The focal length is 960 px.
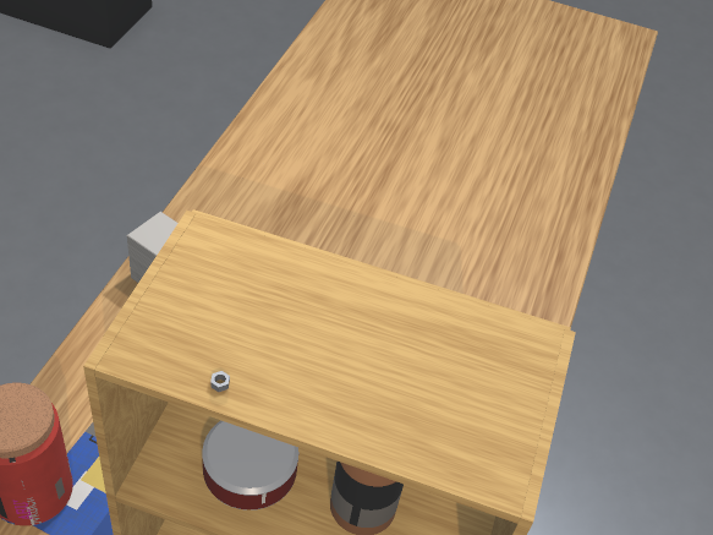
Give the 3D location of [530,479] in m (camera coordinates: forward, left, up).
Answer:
(0.671, -0.122, -0.148)

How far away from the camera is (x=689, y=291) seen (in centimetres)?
253.9

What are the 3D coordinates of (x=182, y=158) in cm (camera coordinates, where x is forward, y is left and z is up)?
(268.1, 48.8, 30.6)

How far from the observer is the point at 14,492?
0.950 m

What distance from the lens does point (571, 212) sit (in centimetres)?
143.7

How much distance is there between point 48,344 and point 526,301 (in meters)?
1.310

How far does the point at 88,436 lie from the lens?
1.089 metres

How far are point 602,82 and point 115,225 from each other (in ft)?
4.407

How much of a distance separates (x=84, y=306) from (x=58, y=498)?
1.342m

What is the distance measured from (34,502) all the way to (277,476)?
30.9 cm

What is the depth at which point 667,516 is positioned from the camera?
207.3 cm

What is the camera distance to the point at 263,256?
78.8 cm

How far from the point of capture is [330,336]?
0.739 metres

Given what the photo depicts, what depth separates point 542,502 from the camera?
2.062 metres

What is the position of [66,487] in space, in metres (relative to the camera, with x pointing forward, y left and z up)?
(1.009, 0.309, -0.235)

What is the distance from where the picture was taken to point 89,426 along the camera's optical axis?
1.098 meters
